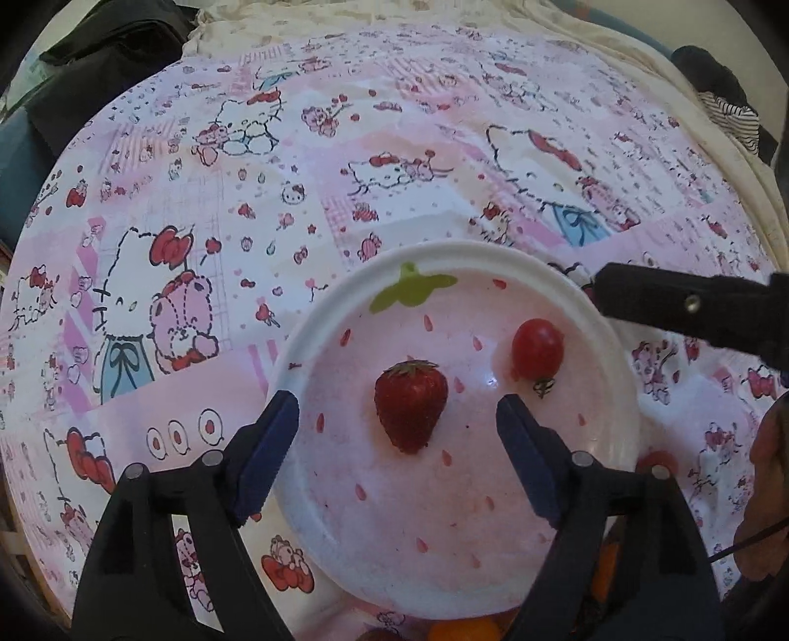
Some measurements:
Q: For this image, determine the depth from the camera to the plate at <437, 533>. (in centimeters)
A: 12.4 cm.
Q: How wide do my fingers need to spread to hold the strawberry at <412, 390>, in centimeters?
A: 3.2 cm.
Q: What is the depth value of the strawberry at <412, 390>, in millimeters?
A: 130 mm.
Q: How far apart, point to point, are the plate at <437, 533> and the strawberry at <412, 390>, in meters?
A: 0.079 m.
